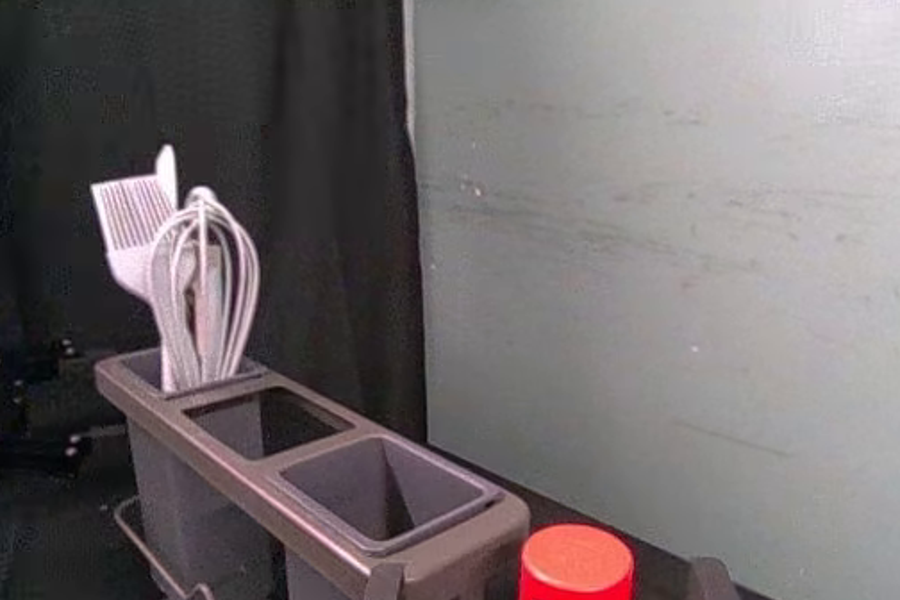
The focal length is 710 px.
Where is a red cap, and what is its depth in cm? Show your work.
Pixel: (577, 568)
Edge pixels: (521, 590), (631, 598)
Span in the image = √((631 - 521)² + (598 - 590)²) = 110 px
Real span ≈ 2.8 cm
Distance = focal length · real span / span in the image = 710 · 2.8 / 110 = 18.1 cm
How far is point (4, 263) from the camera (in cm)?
75.5
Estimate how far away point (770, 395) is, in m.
0.71
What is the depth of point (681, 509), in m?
0.81
